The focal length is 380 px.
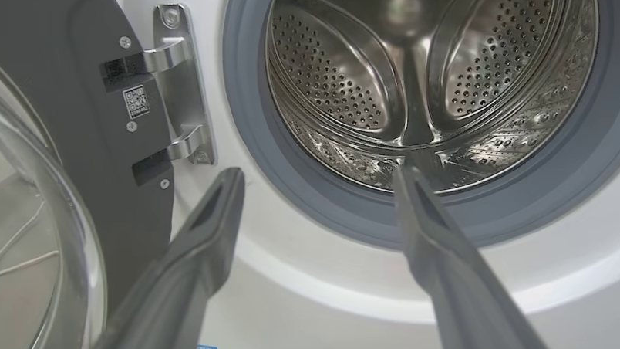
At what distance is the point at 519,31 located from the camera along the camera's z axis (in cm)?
60.4

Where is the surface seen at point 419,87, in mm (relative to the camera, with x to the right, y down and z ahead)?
(195, -155, 670)

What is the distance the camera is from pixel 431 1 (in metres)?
0.590

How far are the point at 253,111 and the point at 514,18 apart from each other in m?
0.509

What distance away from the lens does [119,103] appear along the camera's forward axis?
0.261 metres

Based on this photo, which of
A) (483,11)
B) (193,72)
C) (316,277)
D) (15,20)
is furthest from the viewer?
(483,11)

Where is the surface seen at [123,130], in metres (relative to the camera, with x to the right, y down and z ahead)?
(-0.129, -0.031, 0.268)

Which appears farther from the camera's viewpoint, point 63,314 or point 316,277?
point 316,277

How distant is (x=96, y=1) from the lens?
0.231 meters

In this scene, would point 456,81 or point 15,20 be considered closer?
point 15,20

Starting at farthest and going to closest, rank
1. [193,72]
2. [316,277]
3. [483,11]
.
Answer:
[483,11], [316,277], [193,72]

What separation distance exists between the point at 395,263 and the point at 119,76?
0.305 m

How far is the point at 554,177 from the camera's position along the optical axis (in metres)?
0.329

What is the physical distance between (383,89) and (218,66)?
427 millimetres

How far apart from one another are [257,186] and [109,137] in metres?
0.145

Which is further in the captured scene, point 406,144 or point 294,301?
point 406,144

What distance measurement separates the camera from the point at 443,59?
2.096ft

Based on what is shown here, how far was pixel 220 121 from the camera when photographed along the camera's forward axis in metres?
0.341

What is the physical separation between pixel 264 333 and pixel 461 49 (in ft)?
1.745

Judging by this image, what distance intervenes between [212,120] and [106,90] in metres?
0.102

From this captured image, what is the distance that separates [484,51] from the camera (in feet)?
2.049

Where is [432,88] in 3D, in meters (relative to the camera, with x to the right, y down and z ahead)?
(0.218, -0.153, 0.668)

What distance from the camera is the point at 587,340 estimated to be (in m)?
0.387
